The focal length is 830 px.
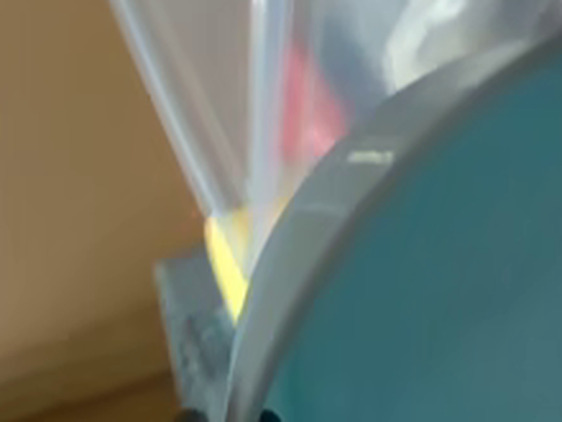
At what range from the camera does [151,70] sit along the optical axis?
1.194ft

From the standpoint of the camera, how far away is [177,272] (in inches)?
29.86

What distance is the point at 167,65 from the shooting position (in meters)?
0.362

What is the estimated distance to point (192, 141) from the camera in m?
0.347

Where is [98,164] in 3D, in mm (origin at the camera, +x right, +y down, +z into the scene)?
(-210, -53, 936)

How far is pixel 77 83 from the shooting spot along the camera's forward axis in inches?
31.46

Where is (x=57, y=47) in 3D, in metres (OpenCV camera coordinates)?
(-0.207, -0.151, 0.745)

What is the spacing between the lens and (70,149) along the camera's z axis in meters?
0.886

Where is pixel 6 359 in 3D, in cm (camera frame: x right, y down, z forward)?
(-42.9, 22.9, 128.6)

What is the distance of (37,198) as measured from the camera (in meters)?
0.942

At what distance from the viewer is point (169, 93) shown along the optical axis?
358 mm

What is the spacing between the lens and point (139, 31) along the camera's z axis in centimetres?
37.1
